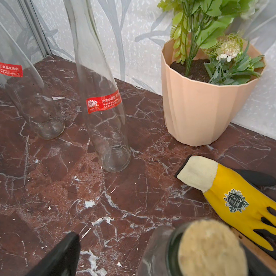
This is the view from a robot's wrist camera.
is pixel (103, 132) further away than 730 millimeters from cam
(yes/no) No
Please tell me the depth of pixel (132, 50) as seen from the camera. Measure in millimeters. About 546 millimeters.
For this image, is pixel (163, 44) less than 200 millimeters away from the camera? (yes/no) No
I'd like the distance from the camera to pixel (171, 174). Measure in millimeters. I'd say 379 millimeters.
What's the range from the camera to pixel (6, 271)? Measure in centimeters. The camera is 28.9 centimeters from pixel (6, 271).
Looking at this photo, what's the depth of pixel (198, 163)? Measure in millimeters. Depth: 366 millimeters.
